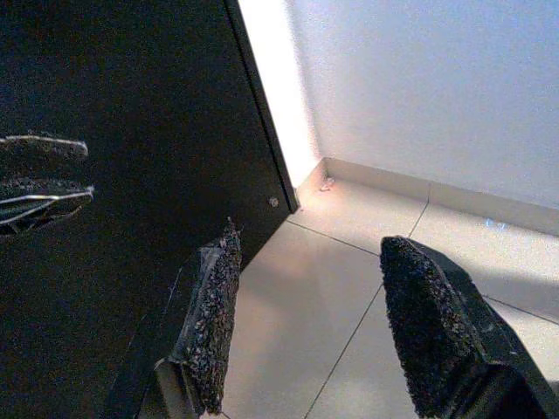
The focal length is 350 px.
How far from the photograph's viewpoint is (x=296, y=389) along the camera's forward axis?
0.77m

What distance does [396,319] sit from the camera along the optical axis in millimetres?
98

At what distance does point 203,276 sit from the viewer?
0.08 m

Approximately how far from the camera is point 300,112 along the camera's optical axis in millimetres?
1045

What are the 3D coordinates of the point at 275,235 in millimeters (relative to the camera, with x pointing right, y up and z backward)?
(-14, -94, -1105)

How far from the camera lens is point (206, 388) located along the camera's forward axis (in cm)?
7.5

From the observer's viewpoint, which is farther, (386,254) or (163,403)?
(386,254)

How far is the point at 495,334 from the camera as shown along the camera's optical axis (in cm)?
6.9

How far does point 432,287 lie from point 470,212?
3.343 feet

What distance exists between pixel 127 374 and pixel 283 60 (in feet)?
3.18

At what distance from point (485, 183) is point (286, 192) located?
0.53 metres

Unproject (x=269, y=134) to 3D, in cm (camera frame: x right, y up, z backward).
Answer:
(-2.8, 19.0, -95.8)

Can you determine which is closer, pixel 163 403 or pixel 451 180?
pixel 163 403

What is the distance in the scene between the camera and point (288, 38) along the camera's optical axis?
928 millimetres

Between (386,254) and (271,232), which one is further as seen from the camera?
(271,232)

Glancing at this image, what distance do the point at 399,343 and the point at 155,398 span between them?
0.06 m

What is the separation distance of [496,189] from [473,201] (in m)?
0.07

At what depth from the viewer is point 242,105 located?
2.834 ft

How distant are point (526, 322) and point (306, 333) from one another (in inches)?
18.54

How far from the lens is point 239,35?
2.631ft

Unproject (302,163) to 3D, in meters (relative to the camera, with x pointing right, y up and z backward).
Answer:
(0.071, 0.130, -1.117)

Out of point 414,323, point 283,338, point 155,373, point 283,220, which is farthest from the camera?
point 283,220

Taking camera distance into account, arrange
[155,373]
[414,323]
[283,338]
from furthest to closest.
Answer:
[283,338] > [414,323] > [155,373]
